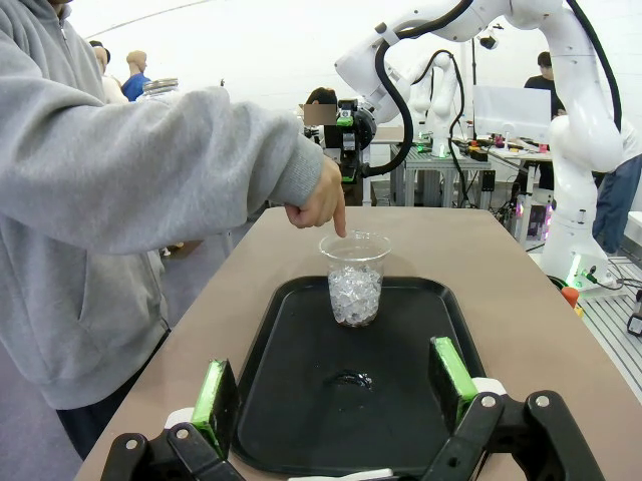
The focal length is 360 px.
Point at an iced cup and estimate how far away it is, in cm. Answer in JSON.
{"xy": [355, 276], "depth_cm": 42.4}
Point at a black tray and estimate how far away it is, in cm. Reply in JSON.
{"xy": [339, 401], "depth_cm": 35.3}
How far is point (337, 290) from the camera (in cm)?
44.2
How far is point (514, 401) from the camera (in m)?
0.096
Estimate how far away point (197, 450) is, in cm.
8.6
